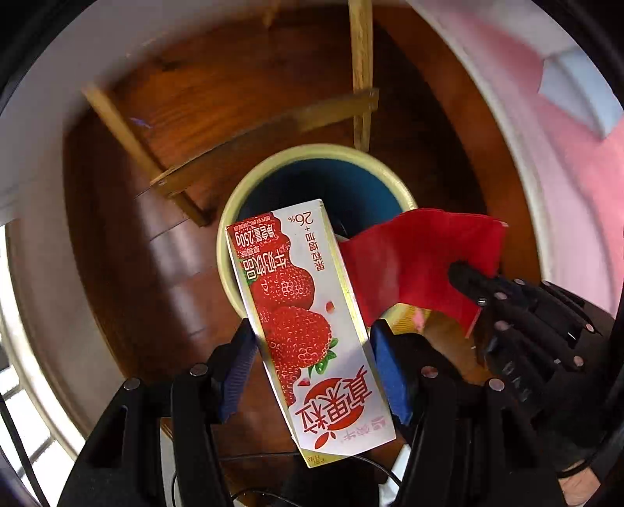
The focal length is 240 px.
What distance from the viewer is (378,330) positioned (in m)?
0.105

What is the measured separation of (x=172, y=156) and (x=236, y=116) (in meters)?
0.180

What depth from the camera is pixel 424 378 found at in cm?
7.1

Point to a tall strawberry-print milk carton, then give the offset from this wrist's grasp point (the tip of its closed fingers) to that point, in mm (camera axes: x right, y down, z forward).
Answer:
[307, 312], offset (-1, -13, -25)

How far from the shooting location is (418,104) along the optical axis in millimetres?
501

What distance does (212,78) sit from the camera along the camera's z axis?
0.449 meters

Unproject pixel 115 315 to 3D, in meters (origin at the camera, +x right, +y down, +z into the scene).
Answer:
(-0.504, 0.132, 0.452)

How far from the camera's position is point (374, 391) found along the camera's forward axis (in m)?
0.100

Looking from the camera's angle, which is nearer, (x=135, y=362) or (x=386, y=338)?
(x=386, y=338)

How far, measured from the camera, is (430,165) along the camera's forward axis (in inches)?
20.35

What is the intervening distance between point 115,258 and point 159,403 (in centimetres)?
59.8

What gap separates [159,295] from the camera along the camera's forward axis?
0.481m

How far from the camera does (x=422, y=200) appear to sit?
1.711 feet

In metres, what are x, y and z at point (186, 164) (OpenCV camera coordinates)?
(-0.190, -0.152, 0.307)

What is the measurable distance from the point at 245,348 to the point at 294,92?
59.9 cm

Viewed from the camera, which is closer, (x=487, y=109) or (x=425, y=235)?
(x=425, y=235)

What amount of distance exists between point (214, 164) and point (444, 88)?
0.461 meters

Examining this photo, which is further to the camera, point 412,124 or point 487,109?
point 412,124
